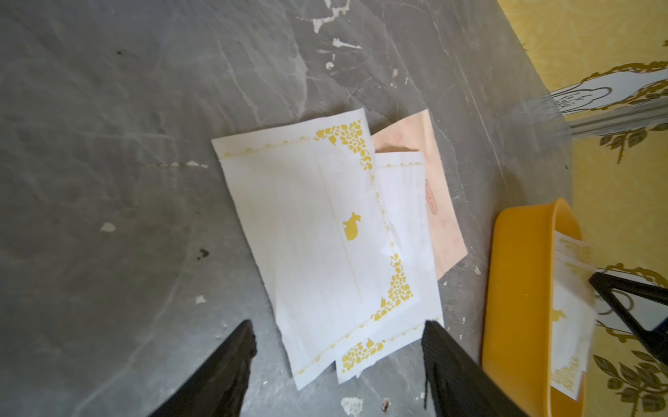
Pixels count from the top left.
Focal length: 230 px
**If the photo were rotated 360 degrees, which side would the shallow mustard-yellow plastic tray located at (518,323) end up on, left or right?
(A) right
(B) left**
(A)

**After mirroring the image left-to-right, is the shallow mustard-yellow plastic tray located at (518,323) on the left or right side?
(A) right
(B) left**
(B)

